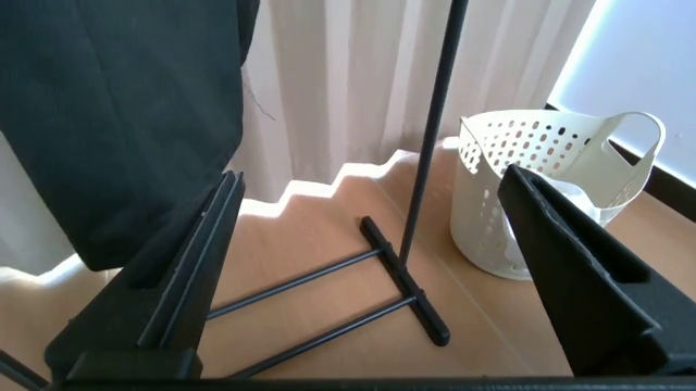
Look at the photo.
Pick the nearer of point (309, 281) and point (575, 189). point (575, 189)
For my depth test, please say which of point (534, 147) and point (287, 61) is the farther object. point (534, 147)
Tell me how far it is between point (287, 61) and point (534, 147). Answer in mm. 736 mm
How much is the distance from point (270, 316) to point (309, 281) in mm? 133 mm
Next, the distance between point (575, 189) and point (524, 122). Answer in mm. 344 mm
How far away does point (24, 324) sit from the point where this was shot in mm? 846 mm
